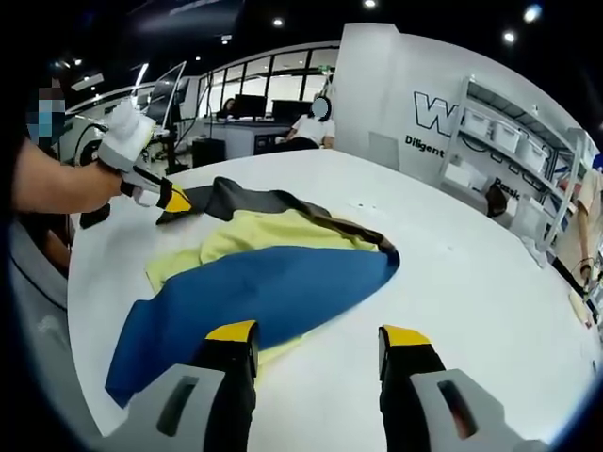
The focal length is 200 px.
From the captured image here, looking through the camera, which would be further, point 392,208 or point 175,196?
point 392,208

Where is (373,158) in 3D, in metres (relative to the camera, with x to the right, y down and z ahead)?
(0.582, -0.756, 1.778)

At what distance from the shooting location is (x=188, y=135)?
315.7 centimetres

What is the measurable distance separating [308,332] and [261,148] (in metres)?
2.155

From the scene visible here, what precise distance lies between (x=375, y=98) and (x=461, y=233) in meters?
2.338

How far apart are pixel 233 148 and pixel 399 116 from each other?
2.060 metres

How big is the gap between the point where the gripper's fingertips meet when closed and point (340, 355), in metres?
0.066

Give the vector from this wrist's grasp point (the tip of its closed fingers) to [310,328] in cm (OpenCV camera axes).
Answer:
(-1.4, 3.1, 4.5)

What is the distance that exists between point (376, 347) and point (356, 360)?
26mm

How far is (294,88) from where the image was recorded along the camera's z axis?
303.4cm

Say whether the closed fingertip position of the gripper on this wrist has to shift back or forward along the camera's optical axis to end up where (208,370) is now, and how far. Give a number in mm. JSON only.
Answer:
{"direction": "back", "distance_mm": 72}

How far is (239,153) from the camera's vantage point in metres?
2.019

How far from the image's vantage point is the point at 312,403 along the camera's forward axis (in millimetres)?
118

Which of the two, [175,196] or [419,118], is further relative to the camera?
[419,118]

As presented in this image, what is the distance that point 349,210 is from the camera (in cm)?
41.3

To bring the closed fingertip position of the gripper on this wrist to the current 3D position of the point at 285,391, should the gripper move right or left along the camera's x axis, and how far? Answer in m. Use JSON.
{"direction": "left", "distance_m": 0.034}

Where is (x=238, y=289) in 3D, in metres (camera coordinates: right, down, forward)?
(-0.072, 0.051, 0.177)

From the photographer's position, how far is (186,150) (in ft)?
10.556

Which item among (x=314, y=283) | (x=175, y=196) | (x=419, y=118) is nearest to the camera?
(x=314, y=283)

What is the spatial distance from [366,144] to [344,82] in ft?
3.026

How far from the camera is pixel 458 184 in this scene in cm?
145.9

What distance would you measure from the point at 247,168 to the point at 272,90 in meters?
3.950

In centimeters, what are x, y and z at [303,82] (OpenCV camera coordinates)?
(-18.6, -286.1, 288.8)

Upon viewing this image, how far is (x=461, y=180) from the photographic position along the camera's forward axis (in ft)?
4.757

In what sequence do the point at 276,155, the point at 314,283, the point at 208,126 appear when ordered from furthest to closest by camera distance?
the point at 208,126 > the point at 276,155 > the point at 314,283

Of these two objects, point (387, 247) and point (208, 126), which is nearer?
point (387, 247)

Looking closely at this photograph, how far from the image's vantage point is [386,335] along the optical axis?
0.091 meters
